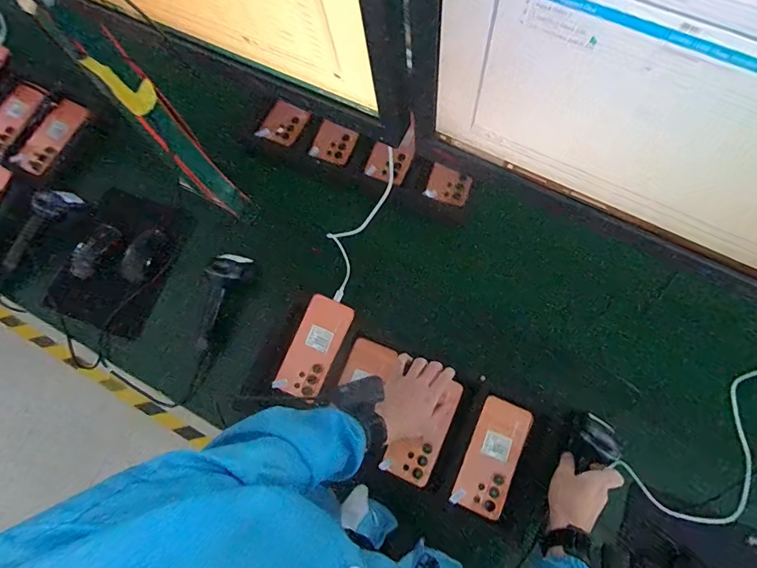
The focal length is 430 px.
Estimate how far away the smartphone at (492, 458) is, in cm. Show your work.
Opposite edges: (511, 403), (473, 512)
Real size across the line of sight ≈ 17.8 cm
Size in pixels = sqrt((511 - 473)^2 + (512 - 403)^2) = 115 px
Distance = focal length * real size / size in pixels = 430 * 17.8 / 115 = 66.6 cm
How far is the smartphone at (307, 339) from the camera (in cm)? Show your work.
Opposite edges: (335, 301), (292, 395)
Real size across the line of sight ≈ 17.1 cm
Size in pixels = sqrt((335 - 292)^2 + (395 - 301)^2) = 103 px
Distance = focal length * real size / size in pixels = 430 * 17.1 / 103 = 71.4 cm
